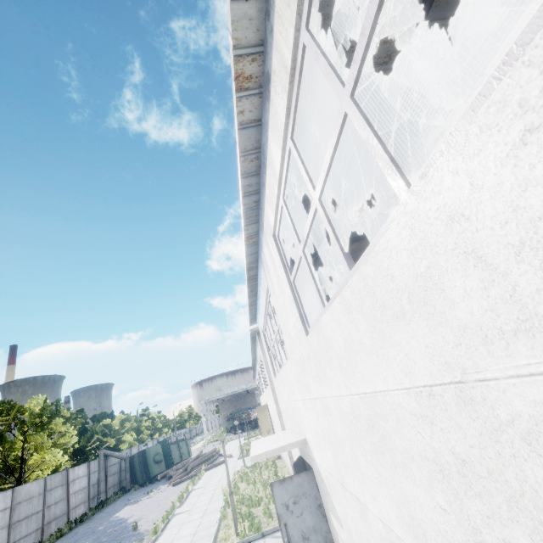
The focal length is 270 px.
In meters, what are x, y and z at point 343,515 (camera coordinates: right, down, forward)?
(1.30, 4.41, 4.91)

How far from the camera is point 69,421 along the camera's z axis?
24516mm

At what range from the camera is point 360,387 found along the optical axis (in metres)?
2.83

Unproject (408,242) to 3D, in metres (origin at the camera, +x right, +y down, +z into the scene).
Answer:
(0.82, -0.17, 1.62)

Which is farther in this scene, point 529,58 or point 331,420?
point 331,420

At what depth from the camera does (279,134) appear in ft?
11.7

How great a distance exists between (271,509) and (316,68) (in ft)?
50.7

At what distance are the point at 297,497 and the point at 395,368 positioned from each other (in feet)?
22.9

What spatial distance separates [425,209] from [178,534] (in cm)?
1704

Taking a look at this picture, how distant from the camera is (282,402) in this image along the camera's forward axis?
11.0 metres

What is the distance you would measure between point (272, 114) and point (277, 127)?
0.22 metres

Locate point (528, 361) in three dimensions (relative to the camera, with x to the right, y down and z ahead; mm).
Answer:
(1034, 361, 1094)

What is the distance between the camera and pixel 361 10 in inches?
135

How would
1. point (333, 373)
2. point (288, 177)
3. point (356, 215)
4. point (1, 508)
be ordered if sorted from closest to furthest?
1. point (333, 373)
2. point (288, 177)
3. point (356, 215)
4. point (1, 508)

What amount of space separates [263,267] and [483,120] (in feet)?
22.0

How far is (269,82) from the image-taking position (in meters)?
3.49

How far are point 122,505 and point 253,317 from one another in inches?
861

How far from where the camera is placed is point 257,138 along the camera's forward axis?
14.8ft

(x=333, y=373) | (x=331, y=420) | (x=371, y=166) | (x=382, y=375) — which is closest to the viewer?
(x=382, y=375)

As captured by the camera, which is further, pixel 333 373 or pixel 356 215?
pixel 356 215

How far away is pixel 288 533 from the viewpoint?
6660 millimetres

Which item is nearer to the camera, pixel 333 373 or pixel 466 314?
pixel 466 314

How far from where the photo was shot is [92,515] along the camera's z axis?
21.6 m
